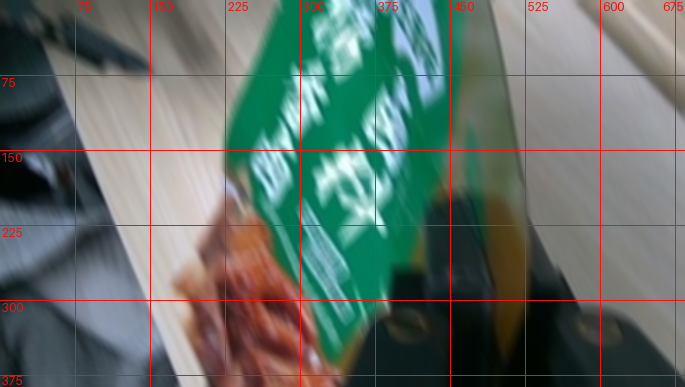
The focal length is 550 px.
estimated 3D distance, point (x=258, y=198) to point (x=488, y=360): 0.18 m
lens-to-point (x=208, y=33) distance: 0.33 m
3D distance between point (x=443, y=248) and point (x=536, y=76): 0.17 m
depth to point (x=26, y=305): 0.37 m
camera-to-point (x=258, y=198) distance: 0.25 m
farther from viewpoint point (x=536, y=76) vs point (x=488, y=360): Point (x=536, y=76)
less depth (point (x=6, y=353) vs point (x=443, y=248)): Point (x=443, y=248)
